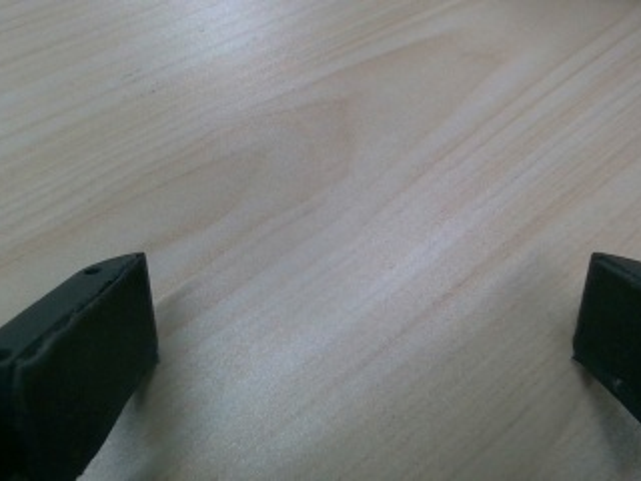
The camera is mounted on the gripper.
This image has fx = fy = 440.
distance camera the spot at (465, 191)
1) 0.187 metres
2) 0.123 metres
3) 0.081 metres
2
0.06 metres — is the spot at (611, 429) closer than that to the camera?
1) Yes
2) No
2
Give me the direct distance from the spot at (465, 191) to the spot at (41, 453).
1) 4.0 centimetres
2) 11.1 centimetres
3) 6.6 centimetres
2
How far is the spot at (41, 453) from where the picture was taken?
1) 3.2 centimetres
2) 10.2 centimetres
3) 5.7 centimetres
3
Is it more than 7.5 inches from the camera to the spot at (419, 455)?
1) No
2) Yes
1
